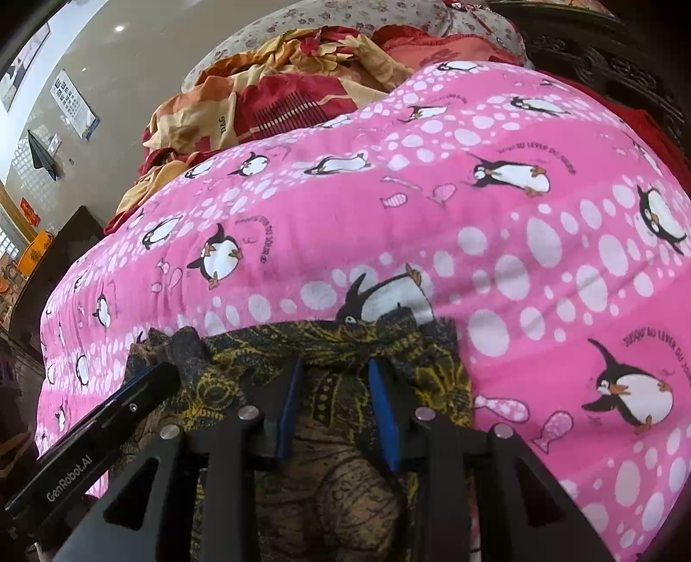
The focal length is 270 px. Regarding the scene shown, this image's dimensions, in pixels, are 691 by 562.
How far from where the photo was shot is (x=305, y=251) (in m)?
0.134

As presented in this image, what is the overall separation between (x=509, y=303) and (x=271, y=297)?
114 mm

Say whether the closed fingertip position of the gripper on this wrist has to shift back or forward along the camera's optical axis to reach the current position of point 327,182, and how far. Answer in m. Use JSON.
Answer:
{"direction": "forward", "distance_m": 0.025}

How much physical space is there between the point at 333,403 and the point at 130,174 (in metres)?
1.572

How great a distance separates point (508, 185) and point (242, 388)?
0.168m

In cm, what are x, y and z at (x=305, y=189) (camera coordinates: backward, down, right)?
(-15.7, -6.6, -1.8)

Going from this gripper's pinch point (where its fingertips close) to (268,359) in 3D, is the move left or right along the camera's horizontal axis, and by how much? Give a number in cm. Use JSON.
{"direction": "left", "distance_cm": 3.2}

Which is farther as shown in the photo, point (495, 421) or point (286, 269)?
point (286, 269)

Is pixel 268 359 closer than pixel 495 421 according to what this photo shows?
No

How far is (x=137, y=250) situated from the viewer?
212 mm

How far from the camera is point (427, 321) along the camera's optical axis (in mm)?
113

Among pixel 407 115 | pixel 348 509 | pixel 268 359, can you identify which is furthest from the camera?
pixel 407 115

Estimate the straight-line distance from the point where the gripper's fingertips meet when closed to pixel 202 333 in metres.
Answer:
0.080

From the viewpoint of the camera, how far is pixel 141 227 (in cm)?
24.2

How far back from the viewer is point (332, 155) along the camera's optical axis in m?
0.204

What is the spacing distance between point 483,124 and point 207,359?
9.46 inches

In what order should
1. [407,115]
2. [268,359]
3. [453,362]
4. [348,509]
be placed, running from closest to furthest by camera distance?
[348,509] → [453,362] → [268,359] → [407,115]

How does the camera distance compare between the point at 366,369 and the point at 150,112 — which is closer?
the point at 366,369

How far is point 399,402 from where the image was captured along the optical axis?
82 mm

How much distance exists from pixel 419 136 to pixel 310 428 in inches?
8.03

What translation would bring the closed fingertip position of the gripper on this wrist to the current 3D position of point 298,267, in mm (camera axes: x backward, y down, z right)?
(-4, -50, -19)

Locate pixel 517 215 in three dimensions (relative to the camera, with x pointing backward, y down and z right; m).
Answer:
(-0.098, -0.037, 0.086)

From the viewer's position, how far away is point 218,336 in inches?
5.10

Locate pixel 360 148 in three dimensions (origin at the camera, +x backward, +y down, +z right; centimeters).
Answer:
(-19.8, -12.3, 2.2)

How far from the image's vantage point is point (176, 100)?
0.420 m

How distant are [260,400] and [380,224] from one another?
0.095 meters

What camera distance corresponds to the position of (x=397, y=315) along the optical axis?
0.377 feet
